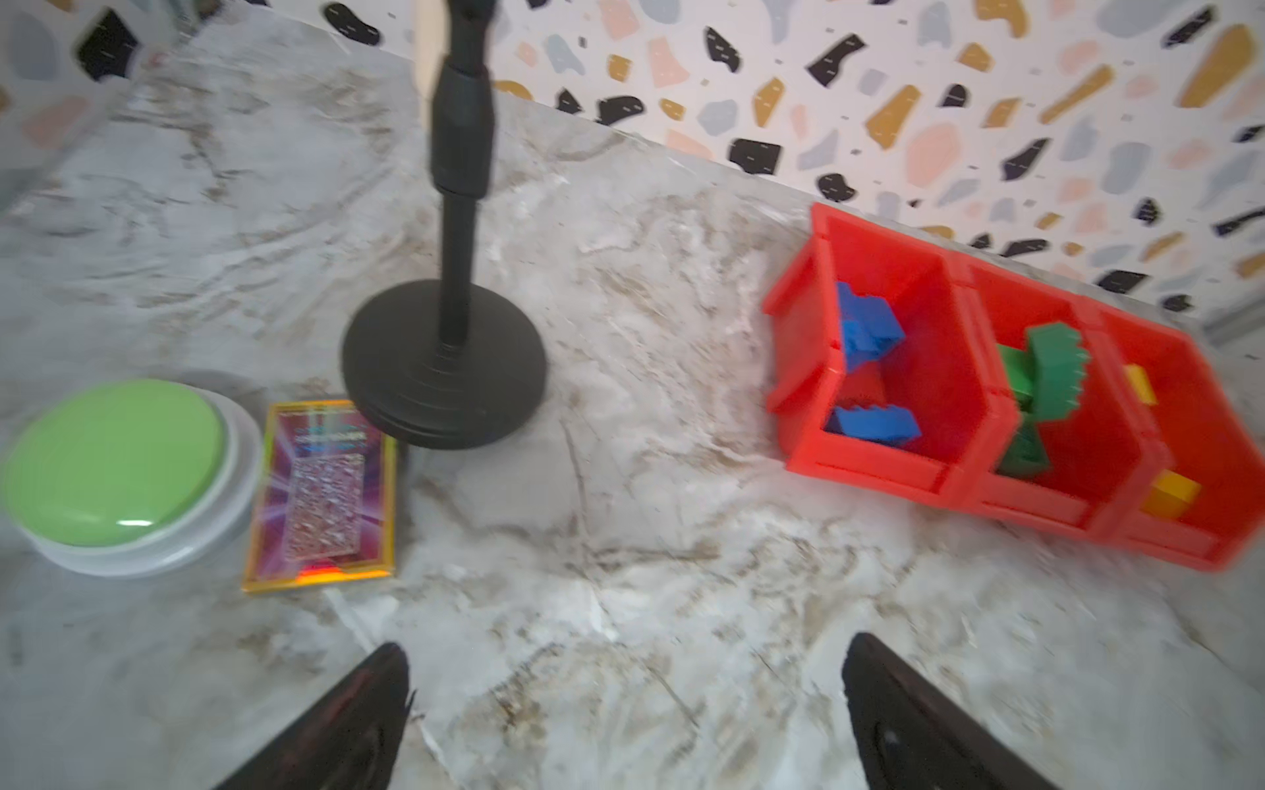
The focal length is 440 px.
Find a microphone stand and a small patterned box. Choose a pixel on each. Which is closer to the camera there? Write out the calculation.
Microphone stand: at (445, 363), depth: about 24.6 cm
Small patterned box: at (321, 492), depth: about 21.5 cm
Comparison: 21.5 < 24.6
Closer: small patterned box
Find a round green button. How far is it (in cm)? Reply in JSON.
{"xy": [112, 461], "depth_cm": 18.6}
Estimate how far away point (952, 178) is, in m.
0.470
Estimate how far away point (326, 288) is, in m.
0.283
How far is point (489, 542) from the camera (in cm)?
24.3
